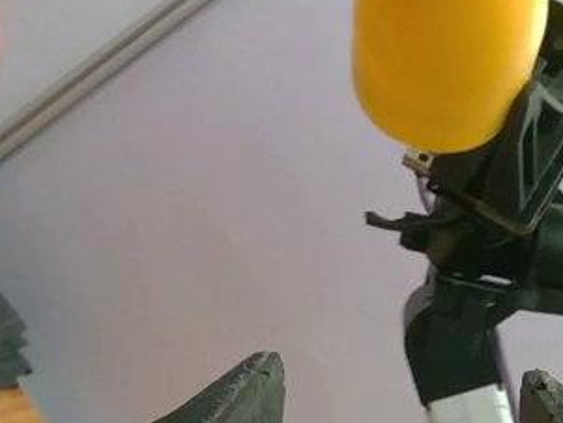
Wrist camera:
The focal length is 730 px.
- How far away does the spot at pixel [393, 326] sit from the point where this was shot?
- 87.0 cm
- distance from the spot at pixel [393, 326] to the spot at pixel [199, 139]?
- 34.3 cm
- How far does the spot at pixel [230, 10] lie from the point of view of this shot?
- 97.0 cm
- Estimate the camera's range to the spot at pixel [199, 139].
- 96.8 cm
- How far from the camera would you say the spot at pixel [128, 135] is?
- 99.7 cm
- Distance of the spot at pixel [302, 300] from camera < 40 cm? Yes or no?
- no
